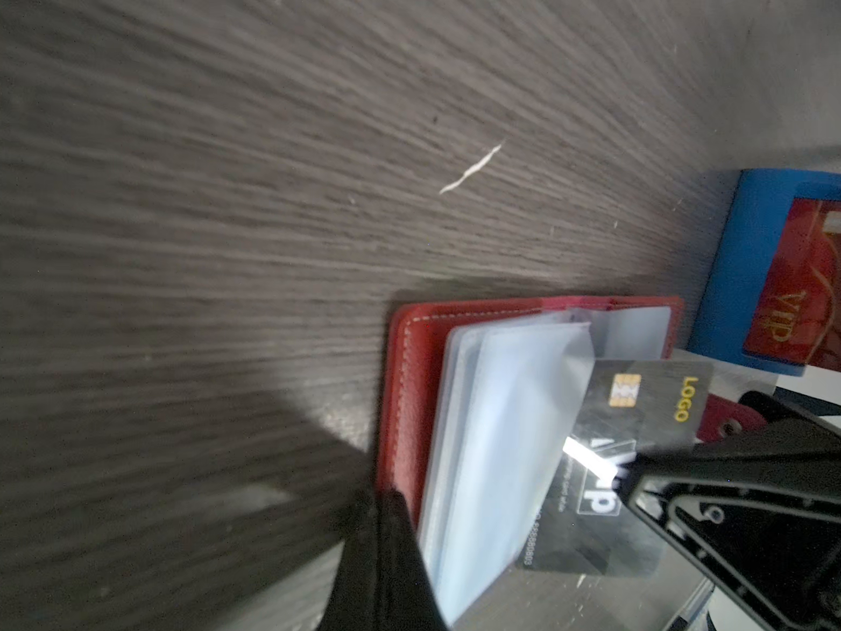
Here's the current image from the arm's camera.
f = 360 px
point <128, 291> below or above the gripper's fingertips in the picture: Above.
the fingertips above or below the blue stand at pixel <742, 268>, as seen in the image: Below.
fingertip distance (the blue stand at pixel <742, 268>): 0.252 m.
